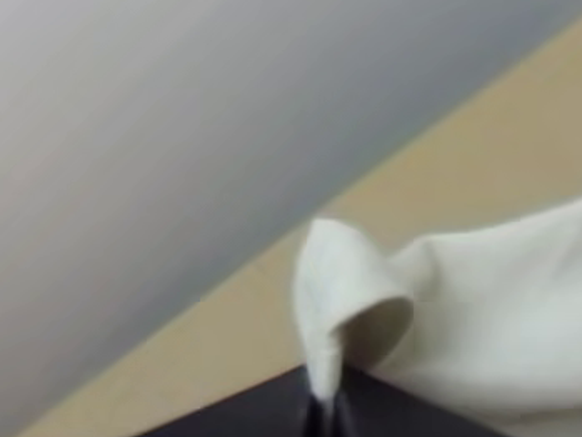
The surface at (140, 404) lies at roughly 26.3 centimetres from the camera.
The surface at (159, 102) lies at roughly 37.3 centimetres from the camera.
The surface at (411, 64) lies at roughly 37.8 centimetres from the camera.
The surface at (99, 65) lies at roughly 35.7 centimetres from the camera.
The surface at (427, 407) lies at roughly 7.3 centimetres from the camera.
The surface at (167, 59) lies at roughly 36.0 centimetres from the camera.
